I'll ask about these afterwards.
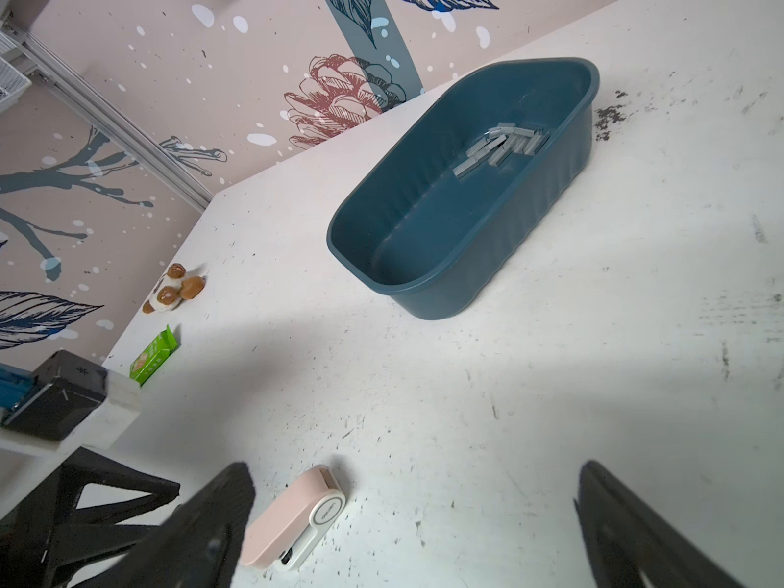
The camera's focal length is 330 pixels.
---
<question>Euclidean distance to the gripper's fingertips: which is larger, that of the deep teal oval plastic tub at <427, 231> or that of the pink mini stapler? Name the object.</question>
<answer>The deep teal oval plastic tub.</answer>
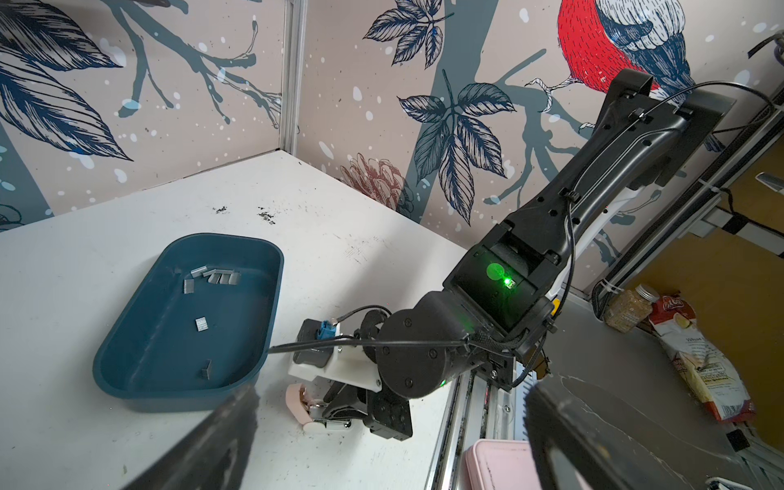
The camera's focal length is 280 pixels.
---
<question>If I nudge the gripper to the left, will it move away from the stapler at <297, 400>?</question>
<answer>No.</answer>
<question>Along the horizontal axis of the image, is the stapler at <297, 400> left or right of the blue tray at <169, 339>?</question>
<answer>Right.</answer>
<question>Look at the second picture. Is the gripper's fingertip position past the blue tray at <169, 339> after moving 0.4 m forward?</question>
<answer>Yes.</answer>
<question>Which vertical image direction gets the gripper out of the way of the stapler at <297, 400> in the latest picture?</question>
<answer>Up.</answer>
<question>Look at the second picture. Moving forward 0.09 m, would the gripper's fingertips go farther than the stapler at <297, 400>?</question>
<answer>No.</answer>
